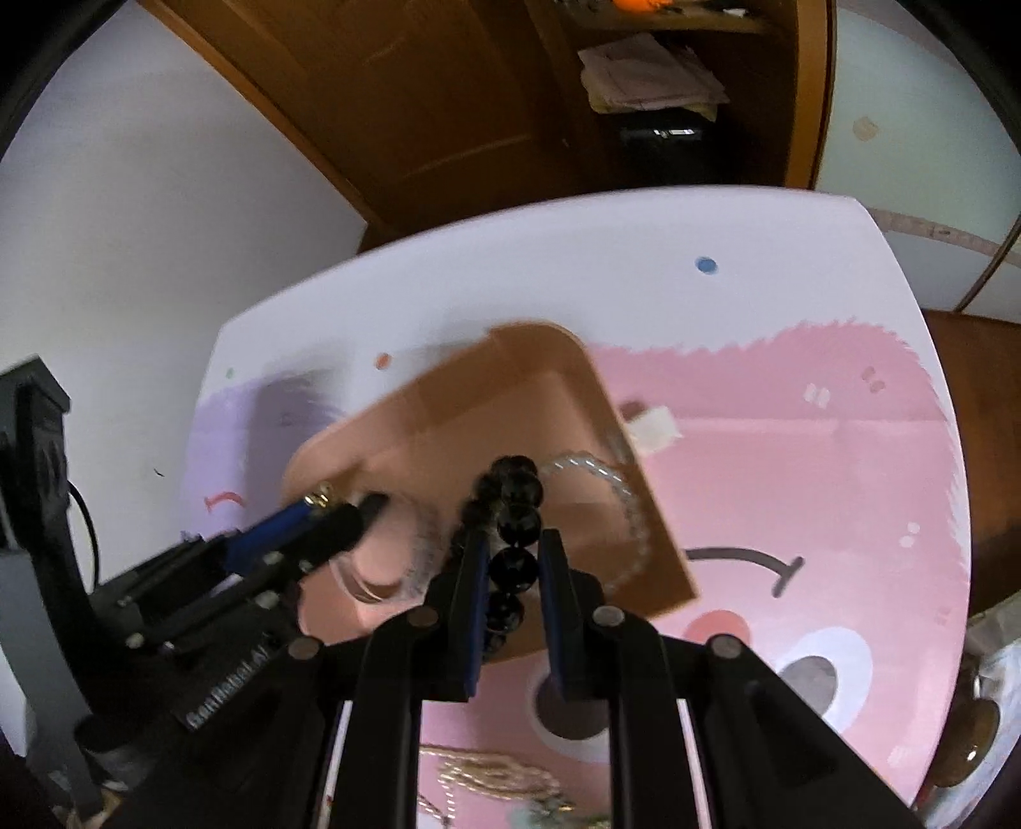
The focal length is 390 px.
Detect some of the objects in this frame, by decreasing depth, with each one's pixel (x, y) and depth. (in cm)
1. brown tray: [533, 390]; 20.1 cm
2. small white object: [655, 429]; 14.8 cm

